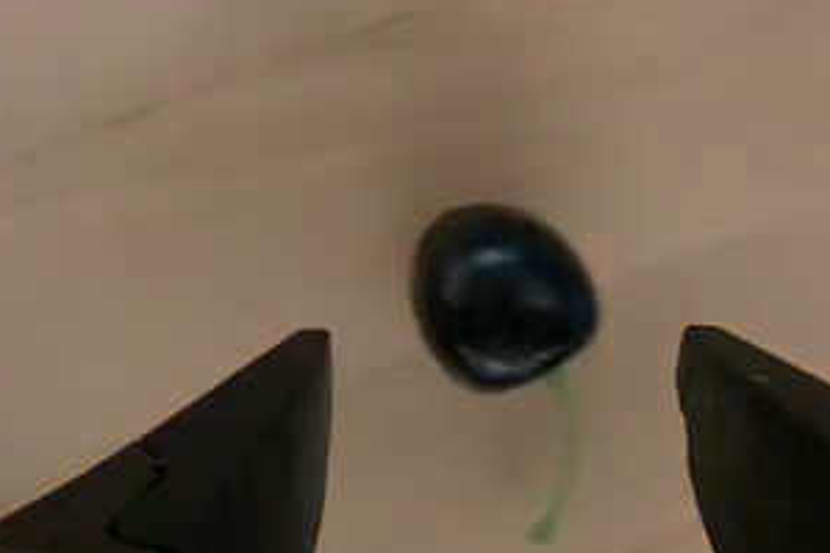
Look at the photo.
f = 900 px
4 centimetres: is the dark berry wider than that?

No.

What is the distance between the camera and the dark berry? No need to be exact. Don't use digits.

Eleven centimetres.

